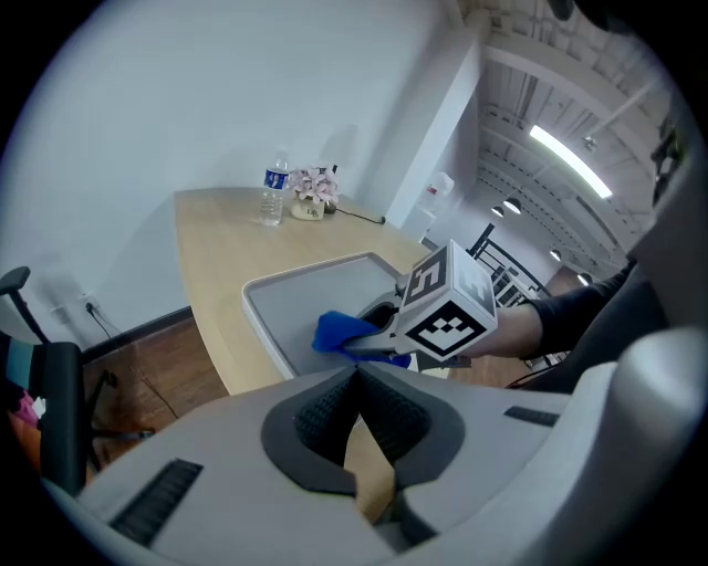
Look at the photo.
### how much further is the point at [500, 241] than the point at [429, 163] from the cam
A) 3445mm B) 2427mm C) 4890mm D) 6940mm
B

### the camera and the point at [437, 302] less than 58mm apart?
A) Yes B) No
B

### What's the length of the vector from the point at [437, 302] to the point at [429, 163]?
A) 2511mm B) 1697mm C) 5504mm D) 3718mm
B

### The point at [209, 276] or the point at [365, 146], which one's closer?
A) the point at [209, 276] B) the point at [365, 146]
A

